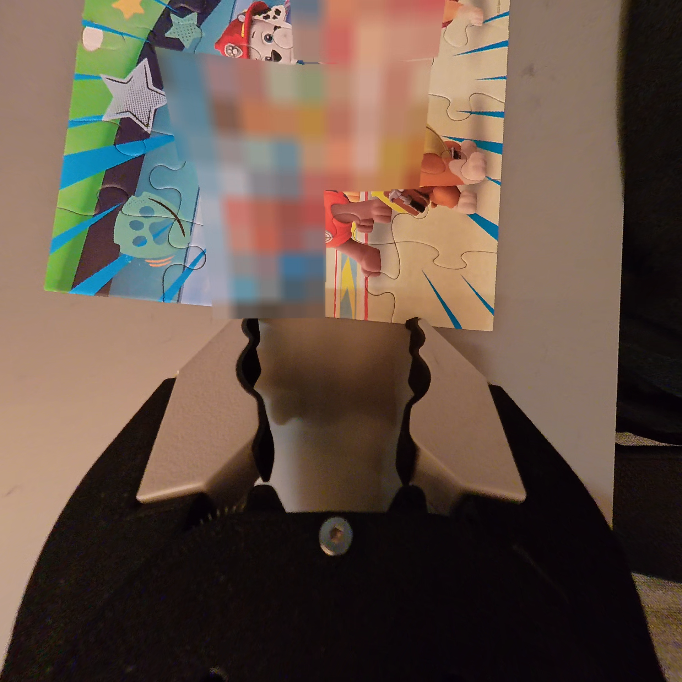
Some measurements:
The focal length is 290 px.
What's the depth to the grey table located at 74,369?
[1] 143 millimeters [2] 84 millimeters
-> 1
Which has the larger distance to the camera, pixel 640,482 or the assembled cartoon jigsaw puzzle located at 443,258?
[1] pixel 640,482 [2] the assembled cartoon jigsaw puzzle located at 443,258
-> 1
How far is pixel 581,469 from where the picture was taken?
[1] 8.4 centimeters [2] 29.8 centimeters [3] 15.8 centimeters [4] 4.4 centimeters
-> 3
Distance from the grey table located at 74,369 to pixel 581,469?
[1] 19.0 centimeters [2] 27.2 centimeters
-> 2
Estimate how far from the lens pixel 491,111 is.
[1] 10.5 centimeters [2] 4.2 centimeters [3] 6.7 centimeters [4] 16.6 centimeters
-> 4
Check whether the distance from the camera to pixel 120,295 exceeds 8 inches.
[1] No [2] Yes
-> 1
